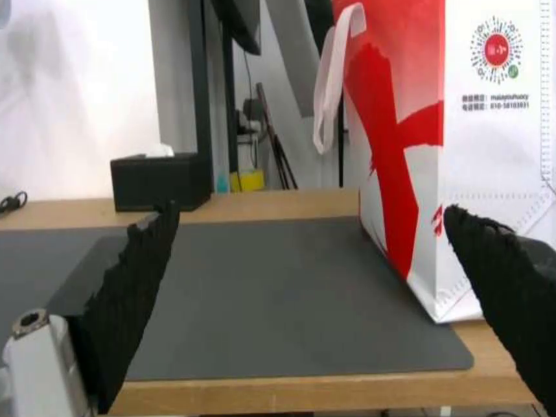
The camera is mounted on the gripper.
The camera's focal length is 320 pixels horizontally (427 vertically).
[request] Along the viewing direction, how far away is the spot at (272, 137)?
[reply] Depth: 255.2 centimetres.
[request] Estimate depth: the spot at (402, 190).
[reply] The camera is 31.9 centimetres from the spot at (402, 190).
[request] If I'm looking through this camera, how far away is the spot at (305, 110)?
[reply] 212.8 centimetres, roughly.
[request] Depth to the spot at (66, 337), please.
[reply] 6.9 centimetres, roughly.
[request] Let me know the depth of the spot at (99, 107).
[reply] Maybe 88.4 centimetres.
[request] At what distance from the camera does the spot at (448, 384) appear?
[reply] That's 24.9 centimetres.
